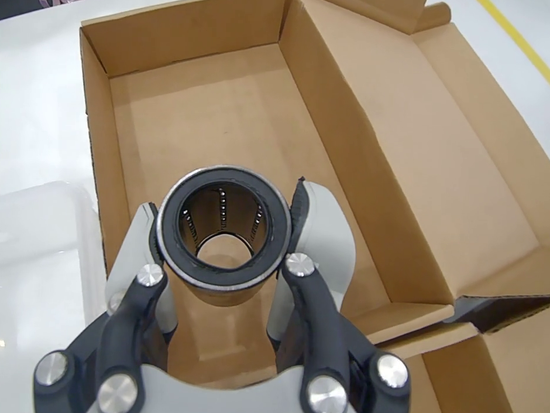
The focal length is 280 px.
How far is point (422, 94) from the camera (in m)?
0.283
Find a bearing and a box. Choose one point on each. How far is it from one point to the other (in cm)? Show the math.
Bearing: at (222, 273), depth ≈ 10.2 cm
Box: at (222, 100), depth ≈ 30.1 cm
Difference across the image ≈ 13.7 cm
Depth difference = 30.1 - 10.2 = 19.9 cm
Distance = sqrt(difference across the image^2 + depth difference^2) = sqrt(13.7^2 + 19.9^2) = 24.2 cm
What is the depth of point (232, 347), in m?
0.221
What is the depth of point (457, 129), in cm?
29.1
